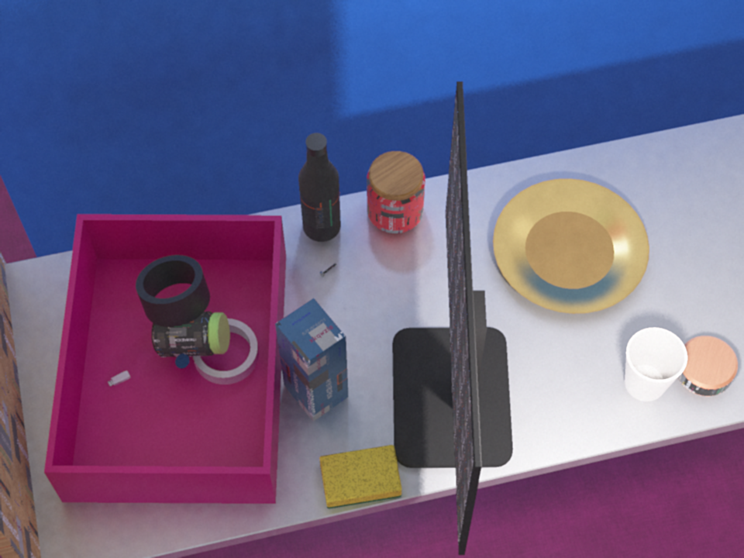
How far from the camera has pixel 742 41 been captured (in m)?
2.575

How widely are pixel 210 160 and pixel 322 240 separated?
481mm

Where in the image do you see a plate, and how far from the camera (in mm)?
(571, 246), 2102 mm

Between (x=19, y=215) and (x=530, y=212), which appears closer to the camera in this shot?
(x=530, y=212)

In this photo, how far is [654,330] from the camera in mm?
1932

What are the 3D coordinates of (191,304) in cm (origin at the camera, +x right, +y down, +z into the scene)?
(-25.6, 3.7, 192.2)

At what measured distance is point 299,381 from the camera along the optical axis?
1.893 meters

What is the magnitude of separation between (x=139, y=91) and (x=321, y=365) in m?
0.702

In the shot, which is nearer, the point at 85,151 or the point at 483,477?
the point at 483,477

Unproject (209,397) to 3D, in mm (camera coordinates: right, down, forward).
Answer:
(-237, 173, 1982)

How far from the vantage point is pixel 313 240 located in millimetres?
2112

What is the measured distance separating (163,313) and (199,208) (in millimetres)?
740

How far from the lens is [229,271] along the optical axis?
2.083 m

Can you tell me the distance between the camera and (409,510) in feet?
8.983

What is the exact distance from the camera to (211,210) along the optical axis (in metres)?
2.651

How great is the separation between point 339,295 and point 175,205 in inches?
25.72

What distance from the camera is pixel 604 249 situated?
2099 mm
